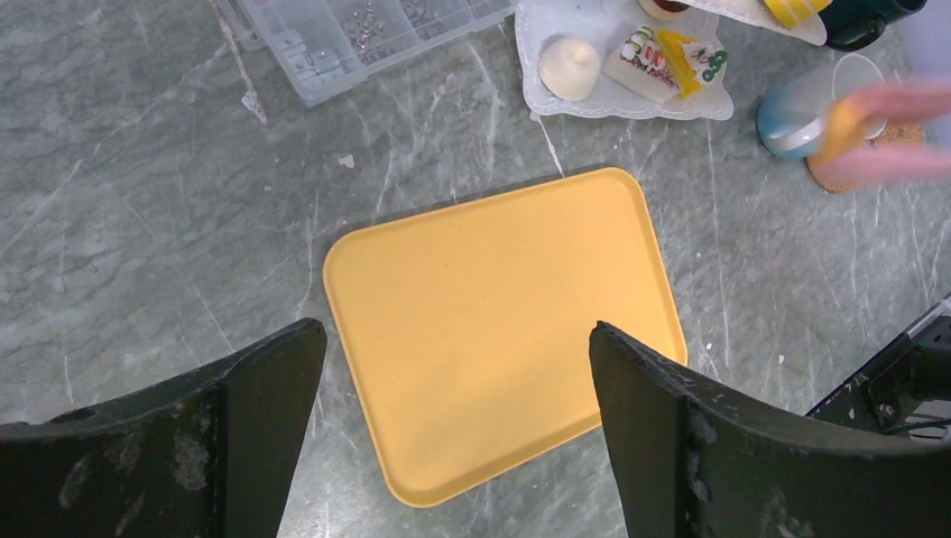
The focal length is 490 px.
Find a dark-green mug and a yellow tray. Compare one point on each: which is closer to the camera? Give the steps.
Dark-green mug: at (853, 25), depth ≈ 55.2 cm
Yellow tray: at (473, 286), depth ≈ 41.1 cm
Depths: 41.1 < 55.2
Closer to the camera: yellow tray
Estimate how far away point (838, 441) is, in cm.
6.3
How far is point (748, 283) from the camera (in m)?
0.527
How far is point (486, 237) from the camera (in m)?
0.418
